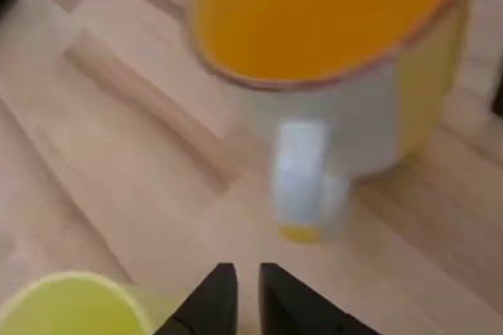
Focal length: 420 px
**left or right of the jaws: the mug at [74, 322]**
left

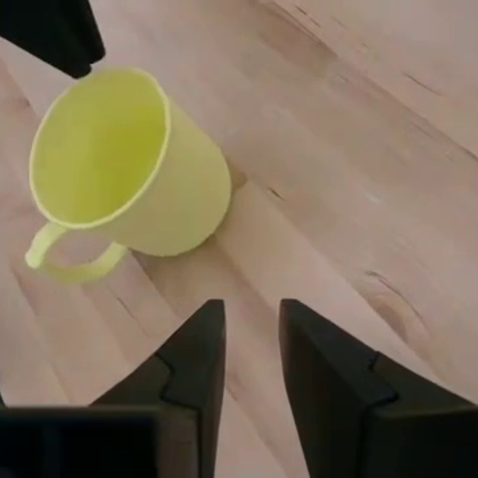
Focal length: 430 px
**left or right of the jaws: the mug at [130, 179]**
left

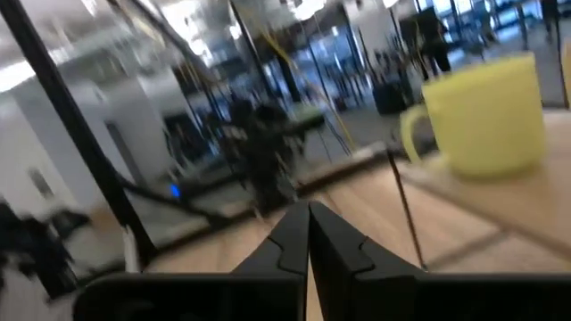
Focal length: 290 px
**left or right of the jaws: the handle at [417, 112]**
right

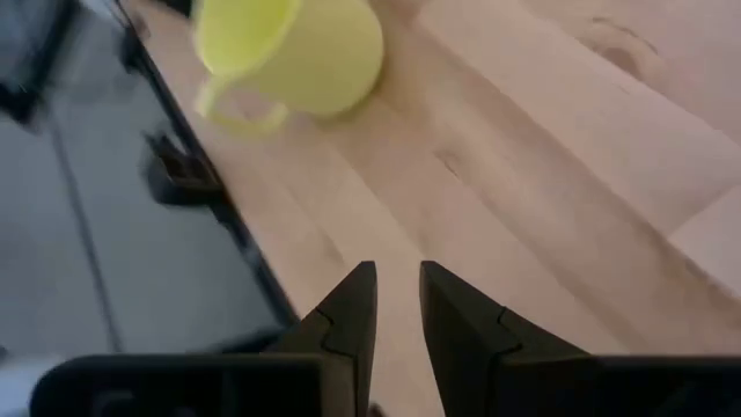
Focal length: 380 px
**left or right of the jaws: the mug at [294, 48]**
left

